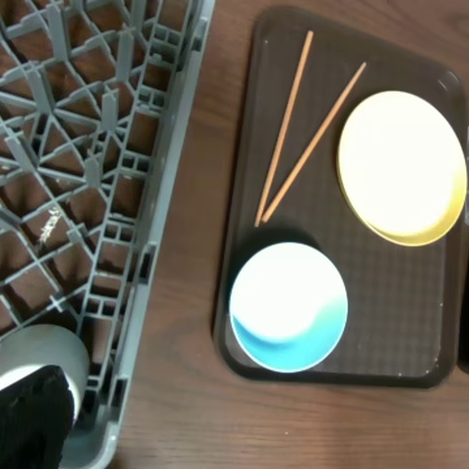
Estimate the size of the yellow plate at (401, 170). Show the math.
Real size ≈ 18.5 cm
Edges: (402, 93), (402, 244)
Size in the image = 244 - 93 = 151 px
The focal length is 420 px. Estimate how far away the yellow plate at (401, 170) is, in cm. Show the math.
Distance = focal length * real size / size in the image = 420 * 18.5 / 151 = 51.5 cm
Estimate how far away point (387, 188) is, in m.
0.509
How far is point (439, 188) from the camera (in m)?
0.536
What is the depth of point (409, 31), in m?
0.554
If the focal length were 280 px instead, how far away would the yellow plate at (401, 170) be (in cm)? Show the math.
Distance = focal length * real size / size in the image = 280 * 18.5 / 151 = 34.3 cm
